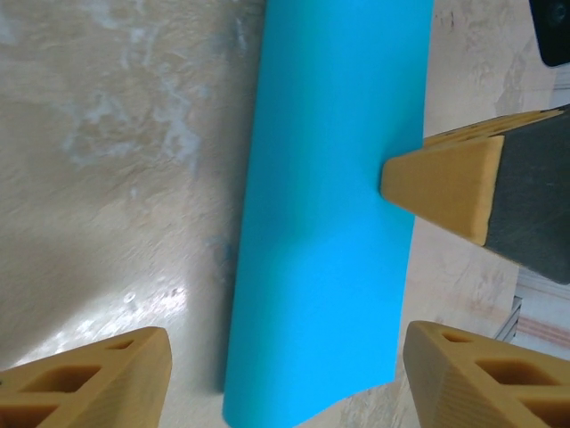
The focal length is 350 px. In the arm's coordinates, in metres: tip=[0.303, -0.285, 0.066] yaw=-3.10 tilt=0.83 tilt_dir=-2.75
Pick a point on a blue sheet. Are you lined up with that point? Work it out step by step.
Blue sheet: at (325, 245)
Where the gripper would land if it went straight down: (189, 285)
Gap right in the picture ≈ 0.034 m
Gap up in the picture ≈ 0.017 m
Picture right, in the arm's axes = (cos(yaw), sin(yaw)) = (cos(-3.10), sin(-3.10)) = (-0.999, -0.042)
Picture up, in the arm's axes = (-sin(yaw), cos(yaw)) = (0.042, -0.999)
Move = gap right × picture right + gap up × picture up = 0.034 × (-0.999, -0.042) + 0.017 × (0.042, -0.999) = (-0.033, -0.018) m
Target = tip + move = (0.303, -0.285) + (-0.033, -0.018) = (0.270, -0.303) m
Distance to move = √((-0.033)² + (-0.018)²) = 0.038 m
Lined up (within 0.02 m)? 0.038 ≥ 0.02, so no
